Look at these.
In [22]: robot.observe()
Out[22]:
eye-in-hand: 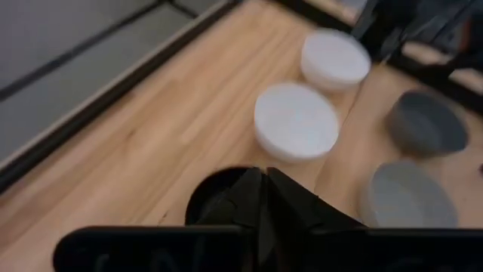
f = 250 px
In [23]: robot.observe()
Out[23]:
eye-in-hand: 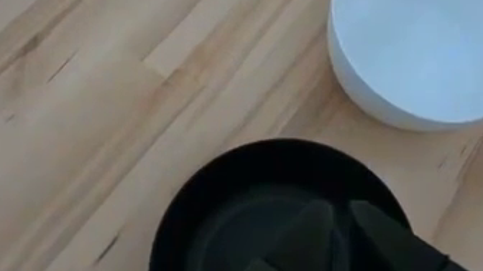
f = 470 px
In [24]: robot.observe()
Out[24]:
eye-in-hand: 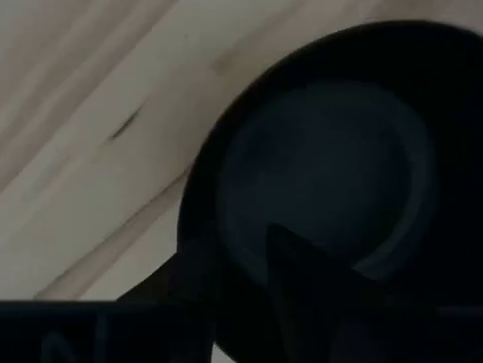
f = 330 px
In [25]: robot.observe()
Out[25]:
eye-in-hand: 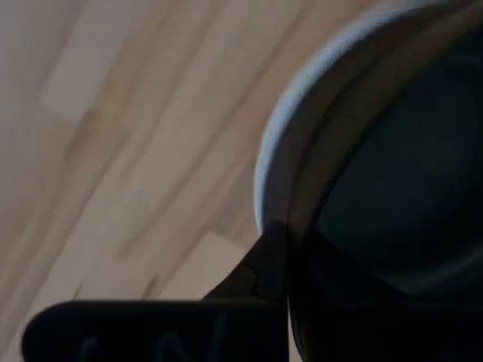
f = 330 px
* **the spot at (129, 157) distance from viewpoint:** 19.5 cm
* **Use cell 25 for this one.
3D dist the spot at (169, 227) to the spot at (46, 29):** 12.5 cm
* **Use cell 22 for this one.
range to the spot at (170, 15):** 190.0 cm
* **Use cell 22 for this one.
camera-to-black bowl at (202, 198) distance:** 36.2 cm
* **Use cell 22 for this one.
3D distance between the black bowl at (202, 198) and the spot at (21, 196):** 25.4 cm
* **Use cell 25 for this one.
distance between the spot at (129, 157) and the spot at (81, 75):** 4.9 cm
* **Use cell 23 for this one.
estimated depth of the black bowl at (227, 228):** 32.1 cm
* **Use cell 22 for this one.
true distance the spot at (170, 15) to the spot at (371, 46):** 170.4 cm
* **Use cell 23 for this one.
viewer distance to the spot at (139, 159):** 33.6 cm
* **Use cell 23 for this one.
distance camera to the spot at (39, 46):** 35.6 cm
